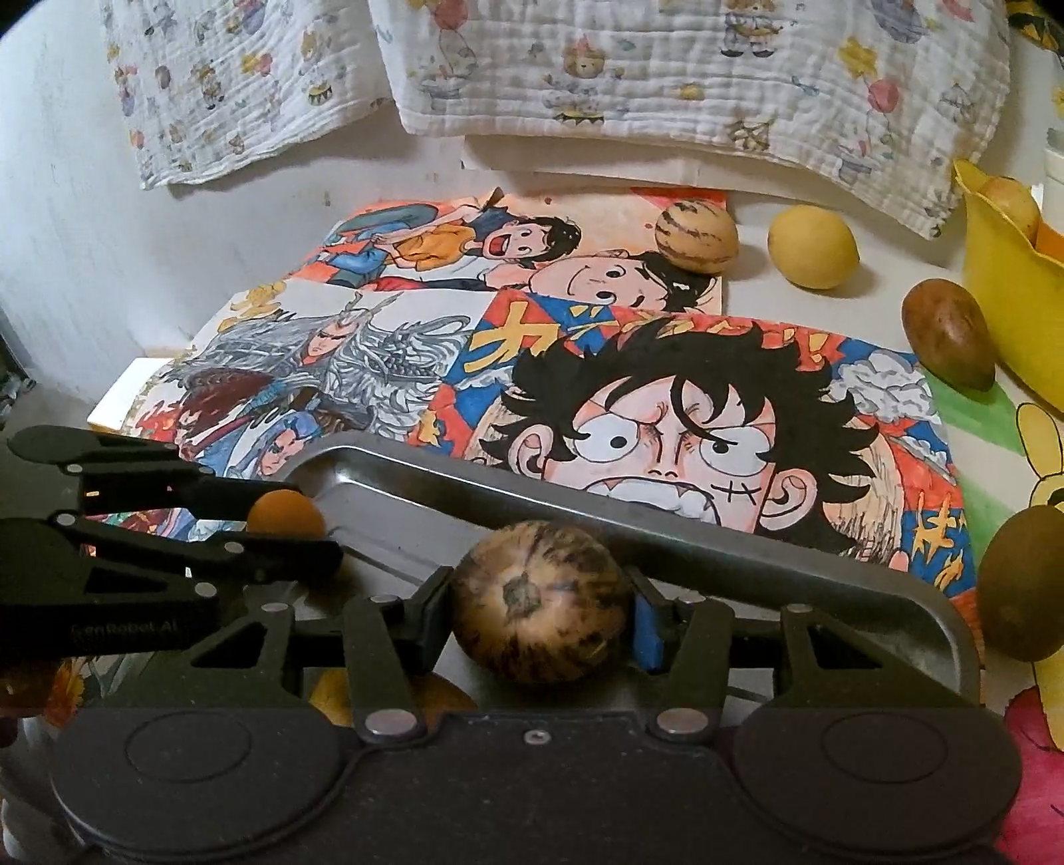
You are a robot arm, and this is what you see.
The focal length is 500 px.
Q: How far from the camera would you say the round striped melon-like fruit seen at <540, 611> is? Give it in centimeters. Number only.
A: 11.0
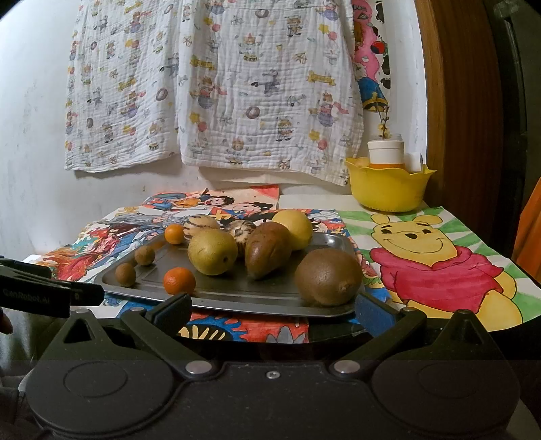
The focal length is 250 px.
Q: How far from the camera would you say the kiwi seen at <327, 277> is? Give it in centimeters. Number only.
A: 19.9
